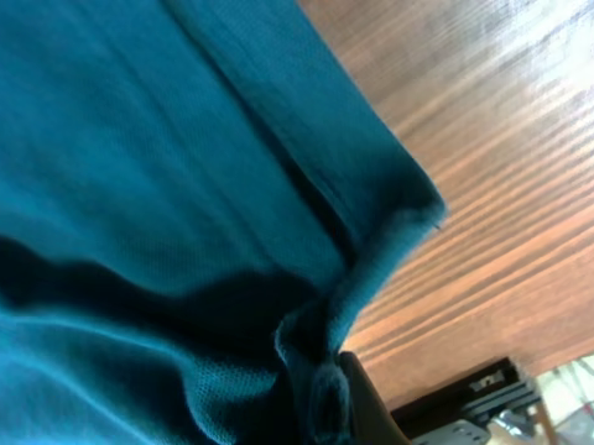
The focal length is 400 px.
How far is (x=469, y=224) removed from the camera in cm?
18.9

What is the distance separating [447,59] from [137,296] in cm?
15.1

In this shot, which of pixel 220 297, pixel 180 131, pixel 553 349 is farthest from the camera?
pixel 553 349

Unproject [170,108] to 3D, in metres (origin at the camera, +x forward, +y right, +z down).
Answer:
(0.134, -0.041, -0.037)

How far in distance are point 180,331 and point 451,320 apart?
16.3cm

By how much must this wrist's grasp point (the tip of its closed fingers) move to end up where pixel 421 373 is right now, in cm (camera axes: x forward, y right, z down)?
(19.3, 8.4, 7.7)

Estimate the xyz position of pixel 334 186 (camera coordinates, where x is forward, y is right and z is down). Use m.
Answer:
(0.143, 0.014, -0.013)

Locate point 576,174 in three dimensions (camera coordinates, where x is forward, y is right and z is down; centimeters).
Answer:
(17.5, 12.9, -2.2)

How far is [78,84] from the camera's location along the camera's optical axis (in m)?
0.13

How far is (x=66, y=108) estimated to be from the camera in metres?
0.13

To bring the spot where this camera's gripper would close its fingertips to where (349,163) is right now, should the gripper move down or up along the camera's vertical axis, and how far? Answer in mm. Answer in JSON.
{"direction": "up", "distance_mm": 55}

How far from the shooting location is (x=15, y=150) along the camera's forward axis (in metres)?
0.14

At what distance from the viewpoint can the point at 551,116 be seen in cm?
15.3

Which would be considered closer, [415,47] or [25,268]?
[415,47]

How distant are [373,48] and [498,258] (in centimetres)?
13.9

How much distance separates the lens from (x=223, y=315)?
168mm

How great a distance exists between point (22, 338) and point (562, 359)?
35.6 centimetres

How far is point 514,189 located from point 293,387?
0.497 ft

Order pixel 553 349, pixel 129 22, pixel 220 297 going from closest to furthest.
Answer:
pixel 129 22 → pixel 220 297 → pixel 553 349

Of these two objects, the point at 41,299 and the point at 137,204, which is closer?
the point at 137,204

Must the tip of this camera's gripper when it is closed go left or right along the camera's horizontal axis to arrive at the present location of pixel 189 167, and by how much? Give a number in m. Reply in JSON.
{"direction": "left", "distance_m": 0.045}

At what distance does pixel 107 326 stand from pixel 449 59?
0.17 meters

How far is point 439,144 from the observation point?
157mm

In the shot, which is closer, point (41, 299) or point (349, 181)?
point (349, 181)

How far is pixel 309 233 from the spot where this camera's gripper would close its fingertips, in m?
0.07

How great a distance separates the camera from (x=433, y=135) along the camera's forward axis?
15.4 centimetres

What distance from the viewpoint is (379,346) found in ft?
0.84
